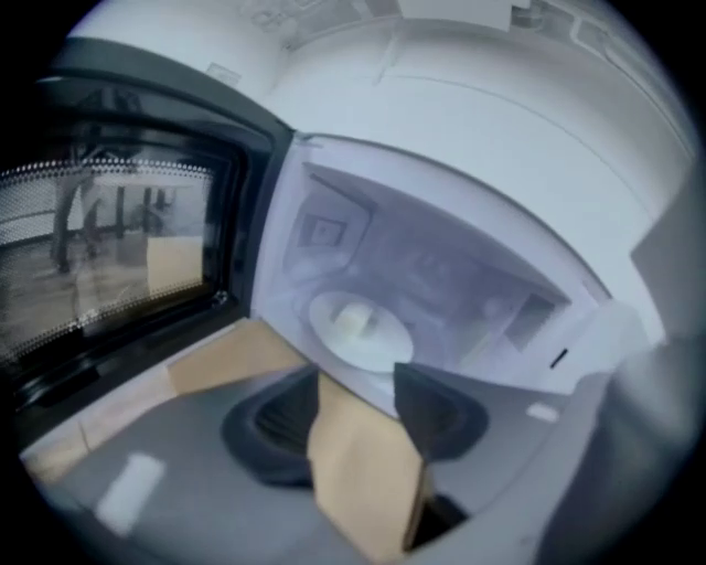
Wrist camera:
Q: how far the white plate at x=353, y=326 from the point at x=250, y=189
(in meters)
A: 0.185 m
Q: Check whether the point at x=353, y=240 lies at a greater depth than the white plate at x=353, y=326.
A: yes
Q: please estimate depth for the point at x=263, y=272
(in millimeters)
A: 194 mm
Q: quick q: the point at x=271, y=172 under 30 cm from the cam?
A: yes
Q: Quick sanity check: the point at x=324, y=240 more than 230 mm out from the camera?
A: yes
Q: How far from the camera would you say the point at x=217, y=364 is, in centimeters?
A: 14.6 cm
